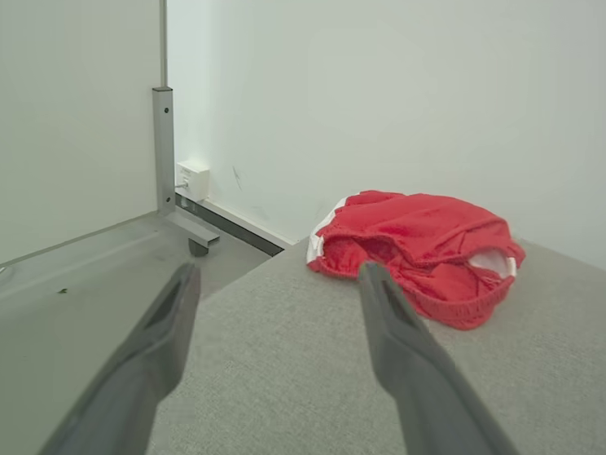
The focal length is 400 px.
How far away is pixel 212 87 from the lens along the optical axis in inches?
37.17

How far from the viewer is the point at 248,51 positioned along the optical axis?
86.5 centimetres

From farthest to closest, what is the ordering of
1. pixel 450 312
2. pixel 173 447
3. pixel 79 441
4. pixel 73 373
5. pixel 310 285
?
pixel 73 373, pixel 310 285, pixel 450 312, pixel 173 447, pixel 79 441

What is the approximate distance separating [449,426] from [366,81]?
0.75m

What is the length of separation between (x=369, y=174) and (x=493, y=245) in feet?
1.53

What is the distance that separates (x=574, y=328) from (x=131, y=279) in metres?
0.80

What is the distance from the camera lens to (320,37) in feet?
2.54

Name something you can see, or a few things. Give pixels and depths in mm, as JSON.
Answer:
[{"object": "garment", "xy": [415, 243], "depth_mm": 394}]

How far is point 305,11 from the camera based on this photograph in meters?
0.78

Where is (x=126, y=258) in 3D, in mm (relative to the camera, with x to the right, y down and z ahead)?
(-424, 75, 922)

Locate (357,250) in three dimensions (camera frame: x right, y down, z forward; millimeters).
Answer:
(51, 22, 371)

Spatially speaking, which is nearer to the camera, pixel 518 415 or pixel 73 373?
pixel 518 415

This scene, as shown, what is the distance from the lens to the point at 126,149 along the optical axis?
0.85m

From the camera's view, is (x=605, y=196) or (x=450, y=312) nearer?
(x=450, y=312)

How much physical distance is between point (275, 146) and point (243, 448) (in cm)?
74.3

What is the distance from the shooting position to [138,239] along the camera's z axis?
3.322ft

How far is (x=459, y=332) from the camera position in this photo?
316 mm

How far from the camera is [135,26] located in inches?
30.75
